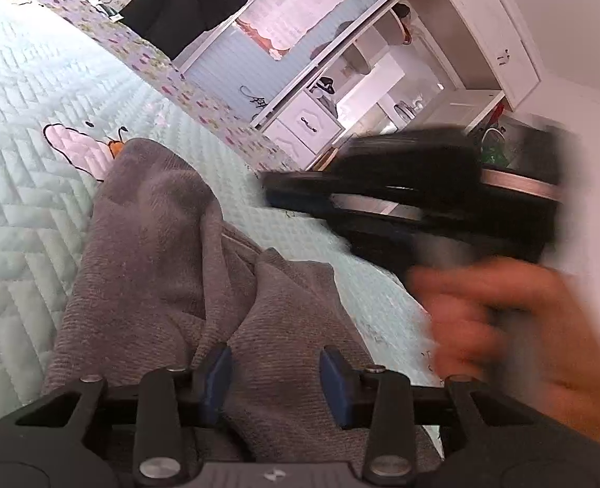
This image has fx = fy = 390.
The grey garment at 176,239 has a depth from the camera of 8.1 in.
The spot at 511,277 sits 6.4 in from the camera.
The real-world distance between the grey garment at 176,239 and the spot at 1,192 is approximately 3.8 in.
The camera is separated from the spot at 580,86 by 84.4 in.
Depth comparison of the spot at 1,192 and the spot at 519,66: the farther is the spot at 519,66.
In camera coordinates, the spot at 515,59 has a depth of 91.2 in.
